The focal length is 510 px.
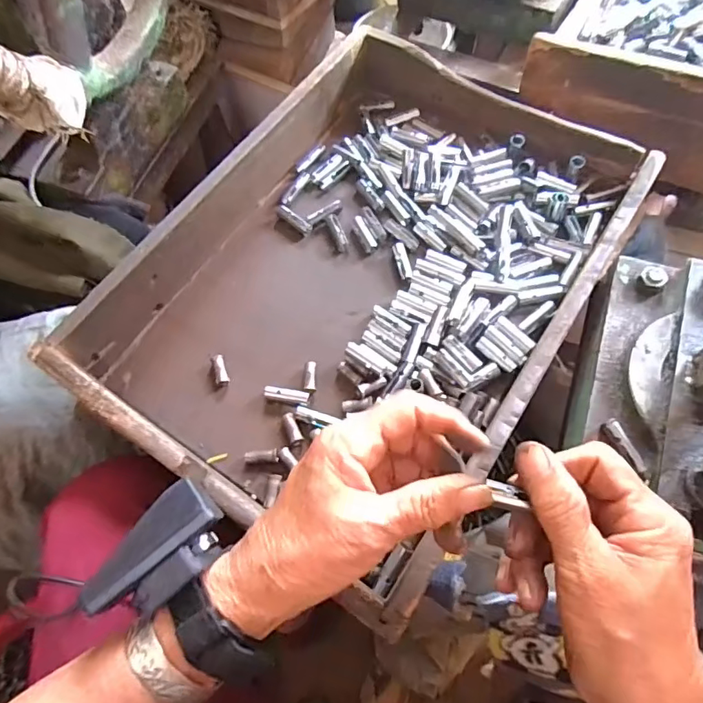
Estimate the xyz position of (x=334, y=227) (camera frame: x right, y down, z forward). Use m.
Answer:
(-0.016, -0.119, 0.489)

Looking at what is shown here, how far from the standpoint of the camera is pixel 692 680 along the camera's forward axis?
209mm

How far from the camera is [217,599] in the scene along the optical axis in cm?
24.0

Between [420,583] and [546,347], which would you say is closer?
[420,583]

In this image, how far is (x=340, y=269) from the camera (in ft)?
1.566

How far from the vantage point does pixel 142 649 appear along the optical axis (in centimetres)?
24.1

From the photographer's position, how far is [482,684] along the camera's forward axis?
70.0 cm

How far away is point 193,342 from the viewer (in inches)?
17.80

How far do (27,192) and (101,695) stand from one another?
0.523m

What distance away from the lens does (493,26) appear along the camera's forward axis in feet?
2.249

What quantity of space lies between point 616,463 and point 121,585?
9.50 inches

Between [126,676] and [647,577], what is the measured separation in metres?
0.240

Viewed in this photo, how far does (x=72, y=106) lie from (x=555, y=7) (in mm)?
581

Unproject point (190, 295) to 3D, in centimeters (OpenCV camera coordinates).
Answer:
(-15.0, -5.2, 47.3)

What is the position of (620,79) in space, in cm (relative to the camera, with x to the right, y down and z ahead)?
(26.1, -26.3, 49.3)

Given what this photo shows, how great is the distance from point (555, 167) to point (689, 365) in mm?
234

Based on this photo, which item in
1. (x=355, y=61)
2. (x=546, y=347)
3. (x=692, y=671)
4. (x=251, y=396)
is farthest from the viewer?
(x=355, y=61)

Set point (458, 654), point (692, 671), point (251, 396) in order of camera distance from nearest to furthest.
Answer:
point (692, 671)
point (251, 396)
point (458, 654)

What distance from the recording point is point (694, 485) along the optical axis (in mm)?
330

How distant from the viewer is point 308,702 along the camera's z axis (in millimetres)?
684

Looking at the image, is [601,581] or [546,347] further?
[546,347]

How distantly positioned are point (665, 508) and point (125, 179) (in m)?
0.616

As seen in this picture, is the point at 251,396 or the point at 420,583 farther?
the point at 251,396
